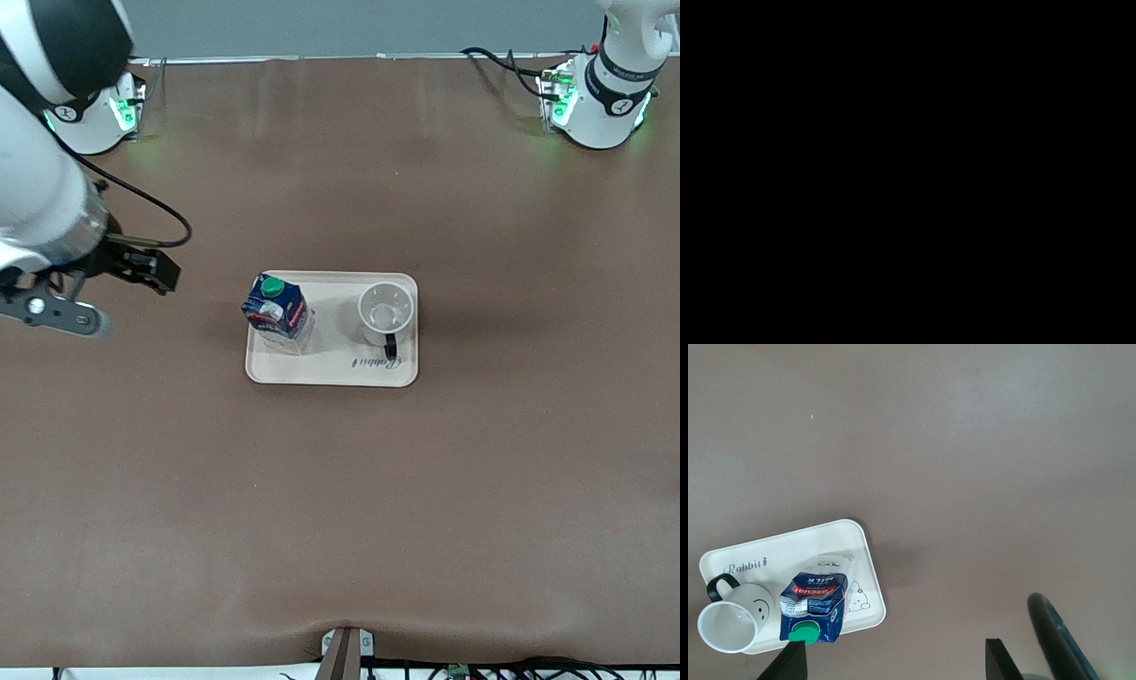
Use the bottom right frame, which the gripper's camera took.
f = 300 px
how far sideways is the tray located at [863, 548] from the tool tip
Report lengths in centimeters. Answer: left 8.1 centimeters
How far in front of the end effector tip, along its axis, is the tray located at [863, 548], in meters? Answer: 0.394 meters
